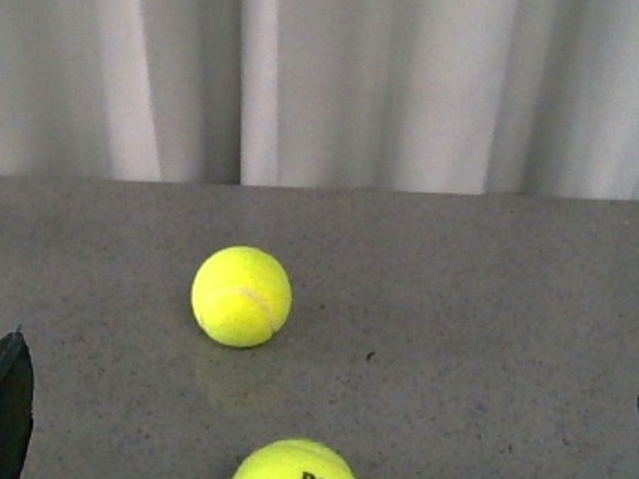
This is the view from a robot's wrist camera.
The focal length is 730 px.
Input: From where the camera stands, is pixel (46, 395) or pixel (246, 61) closer?
Output: pixel (46, 395)
Input: From where the camera stands, is pixel (263, 329) or pixel (8, 215) closer?
Output: pixel (263, 329)
Input: For this image, is pixel (594, 76) less than 110 cm away from the camera? Answer yes or no.
Output: yes
Input: Give the depth of pixel (344, 228) relative to the camera. [centimetres]
Output: 65.3
Input: Please tell me the depth of pixel (287, 136) as seen from the camera. [centimetres]
Output: 67.7
